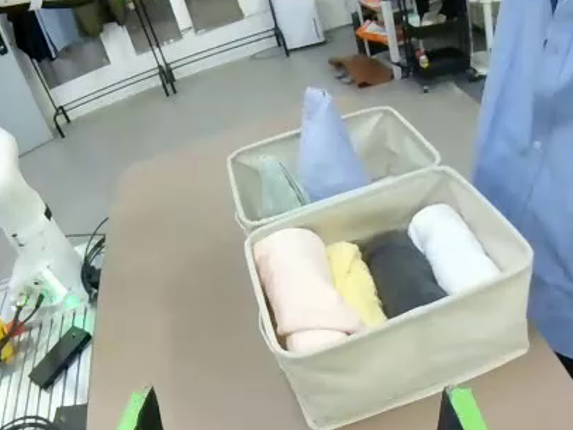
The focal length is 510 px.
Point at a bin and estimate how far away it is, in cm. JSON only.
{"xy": [399, 363], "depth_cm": 50.4}
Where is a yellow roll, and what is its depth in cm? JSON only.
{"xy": [347, 265], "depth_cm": 62.5}
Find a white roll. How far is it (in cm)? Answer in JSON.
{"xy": [439, 233], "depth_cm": 62.3}
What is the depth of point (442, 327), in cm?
48.8
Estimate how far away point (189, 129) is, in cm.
345.8
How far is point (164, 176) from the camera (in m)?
1.101
